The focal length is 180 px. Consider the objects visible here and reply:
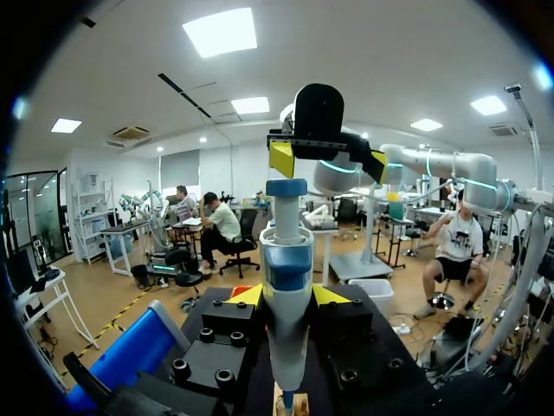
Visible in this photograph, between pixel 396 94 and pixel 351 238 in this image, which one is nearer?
pixel 396 94

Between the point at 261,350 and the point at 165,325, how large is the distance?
1.026 feet

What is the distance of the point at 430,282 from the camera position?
1.240 meters

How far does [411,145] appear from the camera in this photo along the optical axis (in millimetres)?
4419

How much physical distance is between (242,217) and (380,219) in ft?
6.872

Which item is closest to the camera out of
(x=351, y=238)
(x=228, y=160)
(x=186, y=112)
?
(x=186, y=112)

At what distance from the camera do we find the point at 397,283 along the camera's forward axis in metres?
1.915

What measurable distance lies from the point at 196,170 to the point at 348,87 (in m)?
4.853

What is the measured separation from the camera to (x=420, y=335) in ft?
3.269

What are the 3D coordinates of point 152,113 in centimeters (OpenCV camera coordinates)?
(-223.2, -172.7, 212.4)

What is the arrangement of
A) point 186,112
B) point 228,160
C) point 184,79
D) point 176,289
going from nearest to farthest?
point 184,79
point 176,289
point 186,112
point 228,160

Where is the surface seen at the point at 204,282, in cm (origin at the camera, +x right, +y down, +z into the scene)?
(-107.4, 87.2, 217.3)

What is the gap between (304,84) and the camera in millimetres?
2086

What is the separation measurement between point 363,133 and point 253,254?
3.803 m

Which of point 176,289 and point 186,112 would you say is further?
point 186,112

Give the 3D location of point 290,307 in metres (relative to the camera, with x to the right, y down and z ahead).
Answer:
(0.002, 0.041, 0.075)

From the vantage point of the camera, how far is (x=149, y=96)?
1.592 metres

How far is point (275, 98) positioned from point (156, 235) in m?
2.868

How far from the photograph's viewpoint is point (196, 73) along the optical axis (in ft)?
4.819

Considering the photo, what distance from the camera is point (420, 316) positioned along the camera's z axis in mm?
1201

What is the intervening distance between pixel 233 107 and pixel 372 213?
2.833 metres

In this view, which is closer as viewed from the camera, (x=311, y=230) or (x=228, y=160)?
(x=311, y=230)

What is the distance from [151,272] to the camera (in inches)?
84.47
